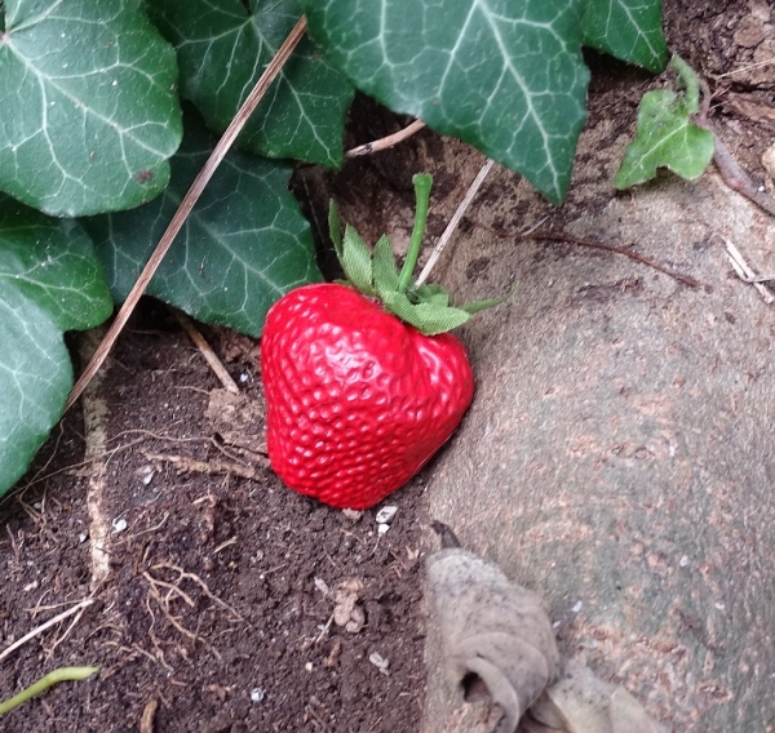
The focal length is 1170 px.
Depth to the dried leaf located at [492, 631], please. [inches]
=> approx. 6.6 inches
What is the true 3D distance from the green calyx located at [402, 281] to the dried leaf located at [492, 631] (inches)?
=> approx. 2.7 inches
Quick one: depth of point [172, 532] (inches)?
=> approx. 8.3 inches
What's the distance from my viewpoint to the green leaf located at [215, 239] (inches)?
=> approx. 8.9 inches
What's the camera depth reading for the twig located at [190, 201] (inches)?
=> approx. 8.6 inches
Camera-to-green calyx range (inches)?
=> approx. 8.2 inches
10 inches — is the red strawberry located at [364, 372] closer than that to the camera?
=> yes
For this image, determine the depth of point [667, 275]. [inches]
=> approx. 8.0 inches
